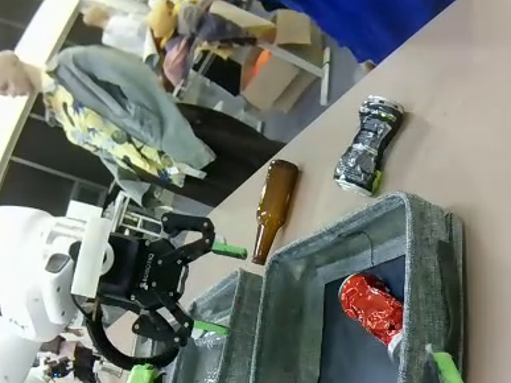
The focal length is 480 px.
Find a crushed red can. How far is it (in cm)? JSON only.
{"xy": [367, 301], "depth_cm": 51.1}
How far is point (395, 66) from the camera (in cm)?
68.0
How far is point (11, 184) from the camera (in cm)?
544.3
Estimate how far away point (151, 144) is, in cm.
155.5
